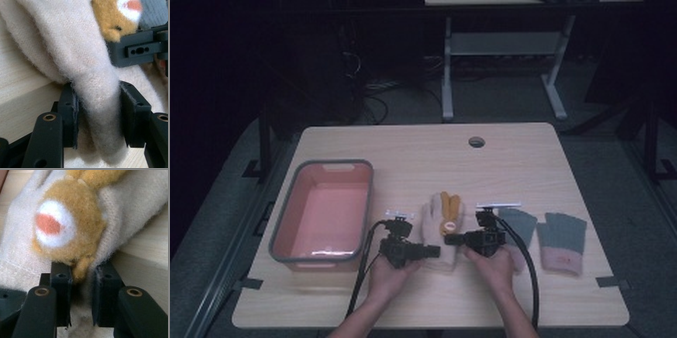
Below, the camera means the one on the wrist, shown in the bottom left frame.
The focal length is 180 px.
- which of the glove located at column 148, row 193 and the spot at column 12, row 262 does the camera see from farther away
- The spot at column 12, row 262
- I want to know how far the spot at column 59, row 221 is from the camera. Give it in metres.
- Approx. 0.085 m
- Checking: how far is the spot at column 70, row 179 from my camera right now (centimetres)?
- Approx. 8.7 cm
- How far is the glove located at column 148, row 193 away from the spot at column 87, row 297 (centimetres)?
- Approx. 5.7 cm
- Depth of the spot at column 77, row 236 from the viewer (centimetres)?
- Approx. 8.3 cm
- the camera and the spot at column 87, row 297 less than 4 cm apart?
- No
